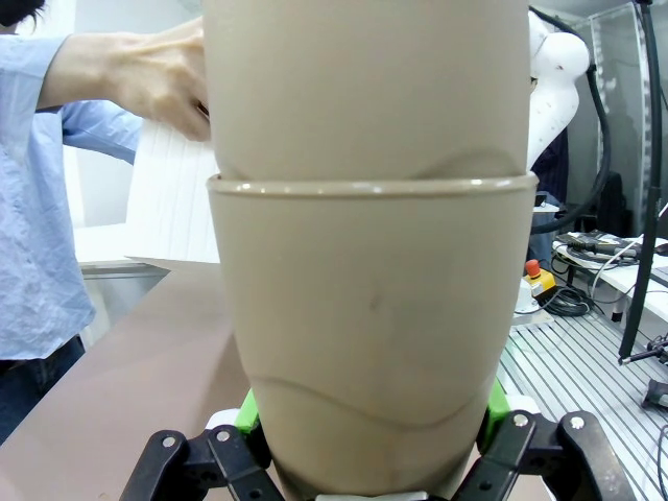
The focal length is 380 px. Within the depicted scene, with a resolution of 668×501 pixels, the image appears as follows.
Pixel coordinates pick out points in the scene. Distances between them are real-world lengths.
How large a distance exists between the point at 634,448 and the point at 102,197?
2.366 meters

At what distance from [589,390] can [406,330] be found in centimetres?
71.2

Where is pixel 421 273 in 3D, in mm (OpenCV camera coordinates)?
(14, 3, 62)

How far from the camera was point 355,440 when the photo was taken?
0.078m

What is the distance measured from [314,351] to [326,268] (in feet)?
0.058

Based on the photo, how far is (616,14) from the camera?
87.92 inches

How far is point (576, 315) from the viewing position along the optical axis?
0.839m

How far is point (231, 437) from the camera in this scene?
91 mm

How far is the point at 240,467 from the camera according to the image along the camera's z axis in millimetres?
82

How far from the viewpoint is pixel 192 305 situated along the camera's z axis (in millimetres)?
691

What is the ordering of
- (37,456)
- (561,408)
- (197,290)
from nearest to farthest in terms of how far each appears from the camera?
(37,456) → (561,408) → (197,290)

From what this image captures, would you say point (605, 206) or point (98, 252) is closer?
point (98, 252)

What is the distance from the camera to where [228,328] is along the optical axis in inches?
23.77

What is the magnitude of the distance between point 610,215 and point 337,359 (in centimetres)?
297.2

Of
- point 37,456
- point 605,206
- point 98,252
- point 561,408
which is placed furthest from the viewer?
point 605,206

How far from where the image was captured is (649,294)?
68.6 centimetres

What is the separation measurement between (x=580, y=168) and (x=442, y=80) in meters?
4.244

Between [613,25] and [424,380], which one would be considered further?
[613,25]

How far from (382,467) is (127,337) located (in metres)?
0.615

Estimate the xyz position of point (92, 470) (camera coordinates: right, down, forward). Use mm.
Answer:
(-253, 221, 291)

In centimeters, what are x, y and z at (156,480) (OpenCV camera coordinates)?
(-4.2, 5.2, 7.1)

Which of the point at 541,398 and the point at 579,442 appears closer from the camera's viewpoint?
the point at 579,442

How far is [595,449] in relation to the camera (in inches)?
2.66
